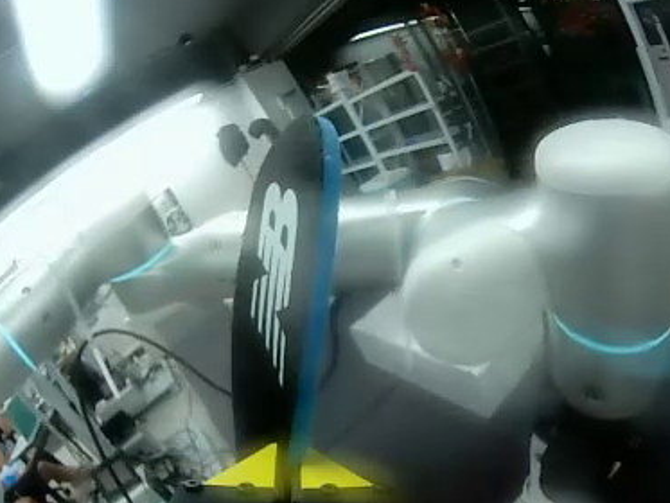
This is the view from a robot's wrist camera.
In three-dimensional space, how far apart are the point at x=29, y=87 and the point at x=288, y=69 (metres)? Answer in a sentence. The distance is about 3.53 m.
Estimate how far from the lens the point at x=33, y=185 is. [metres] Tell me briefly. Close to 3.42 m.
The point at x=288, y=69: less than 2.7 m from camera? no
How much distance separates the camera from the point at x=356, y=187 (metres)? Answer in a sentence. It's 5.21 m away.
